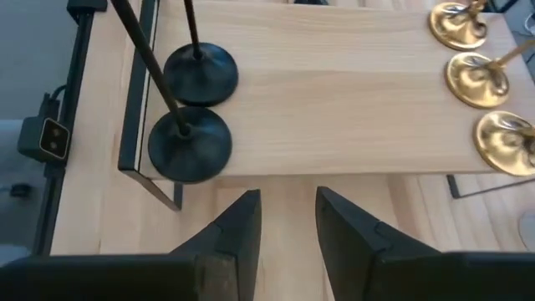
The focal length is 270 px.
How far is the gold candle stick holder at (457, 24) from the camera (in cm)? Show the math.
Physical size ≈ 6.3 cm
Opposite edges: (430, 28), (486, 24)
Size in pixels = √((486 − 430)² + (28 − 24)²) = 56 px
Distance from the camera = focal length × physical size / size in pixels = 270 × 6.3 / 56 = 30.4 cm
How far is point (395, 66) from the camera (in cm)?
28.6
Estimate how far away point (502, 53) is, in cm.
30.5
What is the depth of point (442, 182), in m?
0.403
